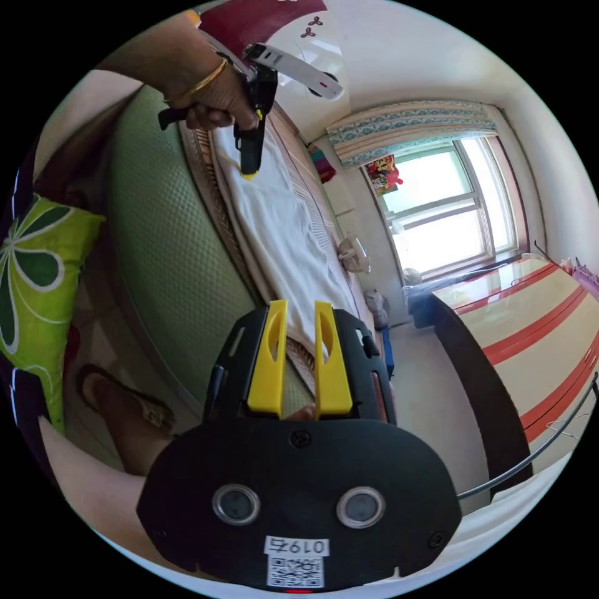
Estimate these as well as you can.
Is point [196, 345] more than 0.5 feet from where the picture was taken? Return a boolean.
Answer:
true
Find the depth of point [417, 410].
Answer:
approx. 4 feet
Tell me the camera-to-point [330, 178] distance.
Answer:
approx. 6 feet
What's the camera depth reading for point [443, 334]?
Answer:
approx. 5 feet
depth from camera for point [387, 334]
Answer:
approx. 7 feet
